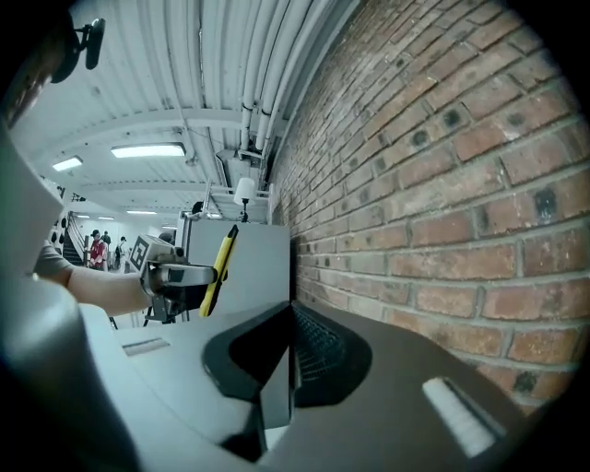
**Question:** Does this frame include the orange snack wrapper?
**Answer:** no

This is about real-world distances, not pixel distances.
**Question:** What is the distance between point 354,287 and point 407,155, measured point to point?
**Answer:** 35.5 cm

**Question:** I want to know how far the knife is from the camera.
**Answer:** 20.7 cm

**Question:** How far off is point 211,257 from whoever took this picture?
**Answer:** 56.8 cm

